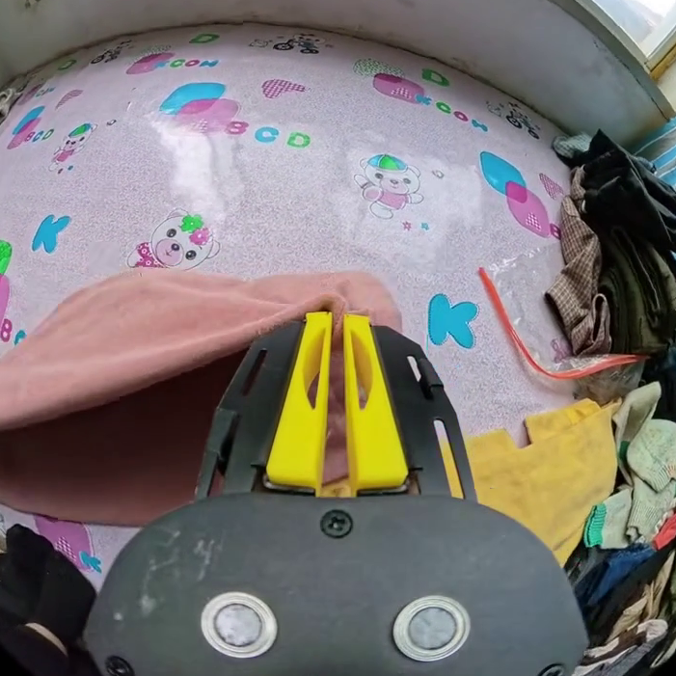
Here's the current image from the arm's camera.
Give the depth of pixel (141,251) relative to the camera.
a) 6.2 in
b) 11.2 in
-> b
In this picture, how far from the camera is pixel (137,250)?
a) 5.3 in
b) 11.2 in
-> b
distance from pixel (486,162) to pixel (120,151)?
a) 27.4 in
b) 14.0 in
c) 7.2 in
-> a
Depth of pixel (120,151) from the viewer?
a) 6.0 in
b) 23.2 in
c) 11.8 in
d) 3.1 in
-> c
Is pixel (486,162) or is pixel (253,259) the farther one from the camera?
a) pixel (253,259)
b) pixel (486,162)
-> b
